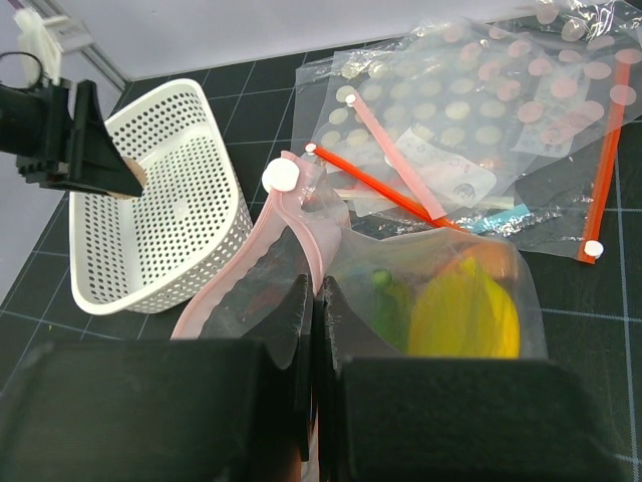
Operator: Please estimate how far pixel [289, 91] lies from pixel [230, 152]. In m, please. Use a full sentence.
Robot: Pixel [230, 152] lies at a distance from pixel [289, 91] of about 0.136 m.
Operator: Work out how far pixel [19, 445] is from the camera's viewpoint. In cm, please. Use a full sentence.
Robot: Along the camera's viewing axis, pixel [19, 445] is 2.9 cm out.
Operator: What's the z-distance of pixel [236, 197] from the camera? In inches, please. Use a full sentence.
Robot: Along the camera's viewing axis, pixel [236, 197] is 17.3 in out.
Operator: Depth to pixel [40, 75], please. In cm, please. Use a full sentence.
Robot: The distance from the camera to pixel [40, 75] is 35.9 cm.
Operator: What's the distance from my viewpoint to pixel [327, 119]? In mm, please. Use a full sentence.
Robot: The z-distance from the camera to pixel [327, 119] is 563 mm.
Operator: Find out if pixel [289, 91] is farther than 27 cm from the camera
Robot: yes
